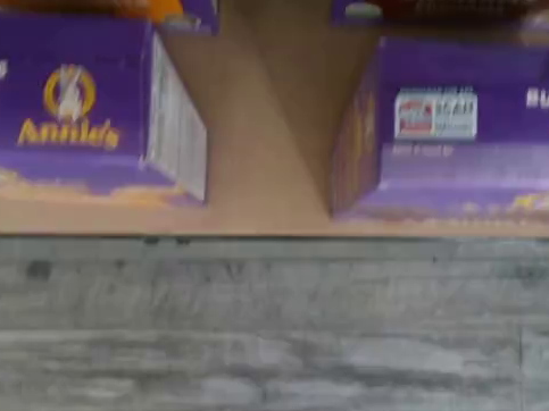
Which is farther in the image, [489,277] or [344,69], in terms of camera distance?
[489,277]

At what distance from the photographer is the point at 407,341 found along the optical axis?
477 millimetres

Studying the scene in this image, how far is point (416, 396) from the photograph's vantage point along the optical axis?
0.473 metres

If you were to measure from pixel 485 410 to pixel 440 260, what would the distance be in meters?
0.106

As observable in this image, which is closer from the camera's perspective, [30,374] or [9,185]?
[9,185]

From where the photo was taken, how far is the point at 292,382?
0.474m

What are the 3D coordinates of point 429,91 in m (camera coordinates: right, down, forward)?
(0.048, -0.035, 0.214)

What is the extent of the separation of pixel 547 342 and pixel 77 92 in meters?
0.384

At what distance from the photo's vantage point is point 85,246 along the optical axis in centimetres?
48.2

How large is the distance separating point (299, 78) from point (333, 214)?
88 millimetres

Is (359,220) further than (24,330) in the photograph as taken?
No

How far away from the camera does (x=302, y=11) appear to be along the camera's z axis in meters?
0.421

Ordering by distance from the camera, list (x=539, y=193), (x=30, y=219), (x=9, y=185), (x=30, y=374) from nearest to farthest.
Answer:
(x=539, y=193)
(x=9, y=185)
(x=30, y=219)
(x=30, y=374)

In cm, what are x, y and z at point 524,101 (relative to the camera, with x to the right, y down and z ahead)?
(7.7, -3.2, 21.3)

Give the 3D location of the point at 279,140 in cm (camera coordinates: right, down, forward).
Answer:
(0.3, -4.0, 41.7)

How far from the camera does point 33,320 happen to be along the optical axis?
477mm

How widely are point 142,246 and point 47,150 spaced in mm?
272

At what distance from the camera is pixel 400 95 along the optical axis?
214 mm

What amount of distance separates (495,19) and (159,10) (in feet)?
0.623

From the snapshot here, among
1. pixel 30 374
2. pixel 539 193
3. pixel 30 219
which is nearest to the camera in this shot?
pixel 539 193

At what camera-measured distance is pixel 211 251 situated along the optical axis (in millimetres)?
482

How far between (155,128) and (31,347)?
30.5 cm

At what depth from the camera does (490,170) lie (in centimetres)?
21.4
